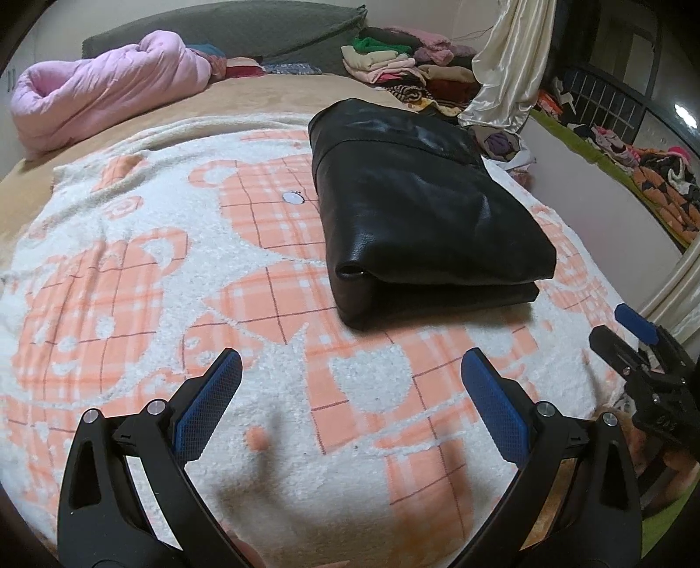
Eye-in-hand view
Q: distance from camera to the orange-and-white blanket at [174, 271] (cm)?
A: 20.3 cm from the camera.
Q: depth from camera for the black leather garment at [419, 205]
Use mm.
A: Somewhere near 185 mm.
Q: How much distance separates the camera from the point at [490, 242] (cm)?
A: 18.3 cm from the camera.
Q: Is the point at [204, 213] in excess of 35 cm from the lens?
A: No.
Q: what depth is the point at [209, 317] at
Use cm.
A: 18.2 cm or so.
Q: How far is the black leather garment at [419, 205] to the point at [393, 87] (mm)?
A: About 1553 mm.
